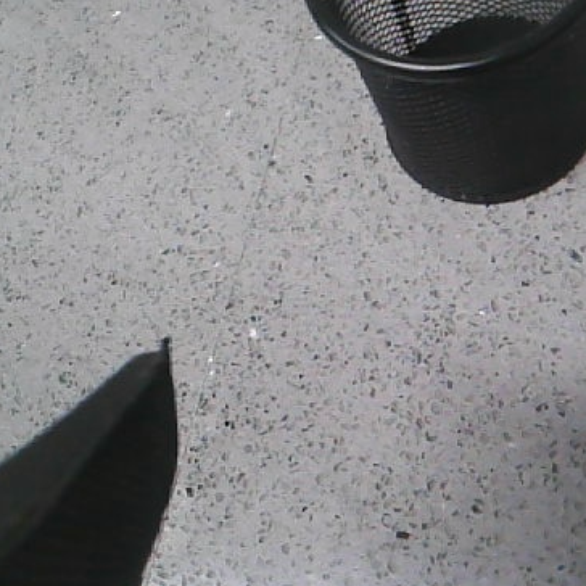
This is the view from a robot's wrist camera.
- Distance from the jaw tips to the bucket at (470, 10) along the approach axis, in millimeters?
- 214 mm
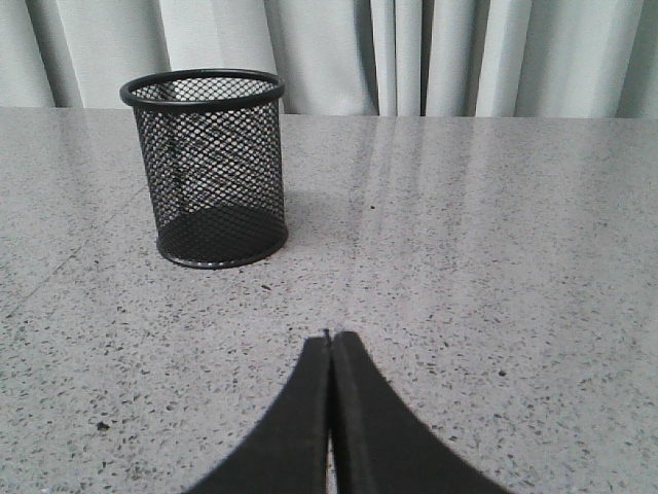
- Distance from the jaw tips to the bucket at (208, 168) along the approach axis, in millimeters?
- 163 mm
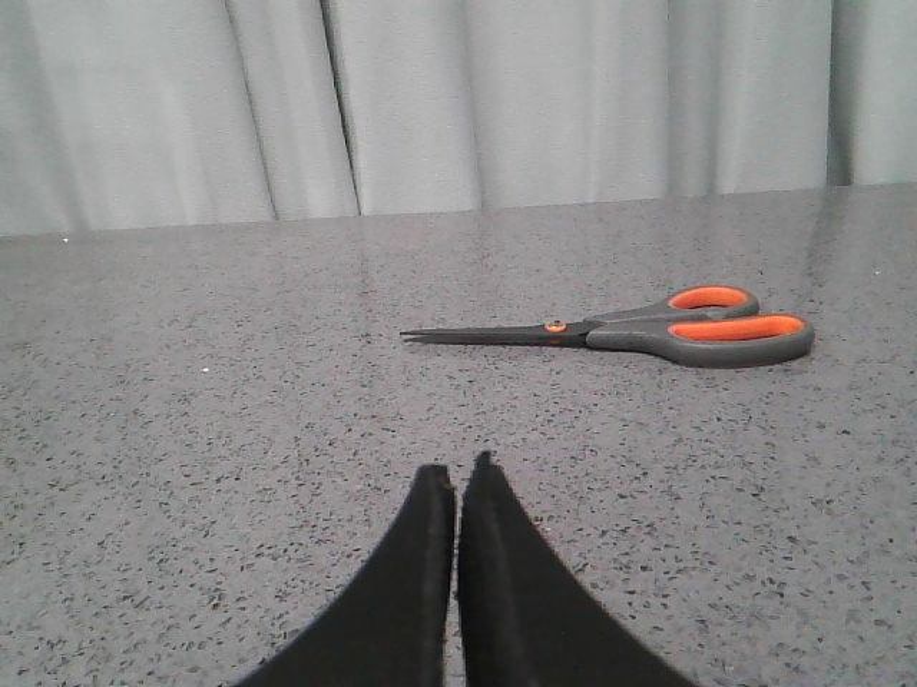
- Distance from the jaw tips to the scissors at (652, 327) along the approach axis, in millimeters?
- 228 mm
